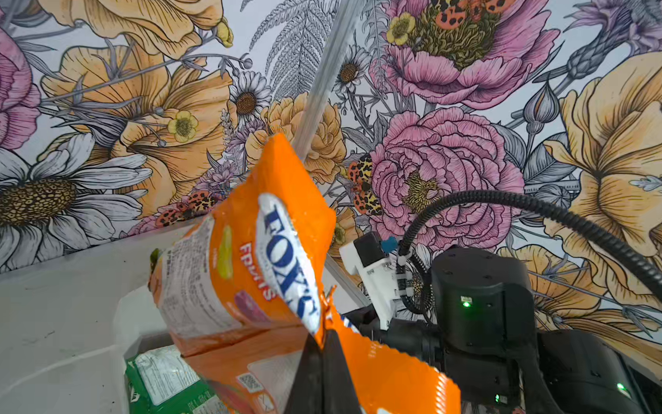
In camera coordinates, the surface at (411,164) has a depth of 24.2 inches.
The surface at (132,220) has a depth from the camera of 22.3 inches.
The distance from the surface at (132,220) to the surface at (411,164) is 25.3 inches.
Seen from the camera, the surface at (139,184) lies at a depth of 20.6 inches.
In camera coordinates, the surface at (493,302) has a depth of 7.7 inches.
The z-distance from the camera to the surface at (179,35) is 16.3 inches.
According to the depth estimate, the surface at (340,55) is 25.8 inches from the camera.
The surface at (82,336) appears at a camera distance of 16.5 inches.
